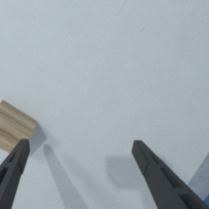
Straight-line distance, the spot at pixel [94, 51] to the block located at [7, 127]: 4 in.
Along the camera's viewing axis, the block located at [7, 127] is 5 in out.
Measured from the camera, the spot at pixel [194, 131] is 7 in away.
The segment joining the spot at pixel [154, 114] and the spot at pixel [43, 195] has a length of 6 in.
The spot at pixel [194, 131] and the spot at pixel [133, 39] sit about 5 in from each other.
Checking the spot at pixel [154, 114] against the spot at pixel [94, 51], the farther from the camera turns out to be the spot at pixel [154, 114].
The spot at pixel [43, 195] lies at roughly 8 in from the camera.
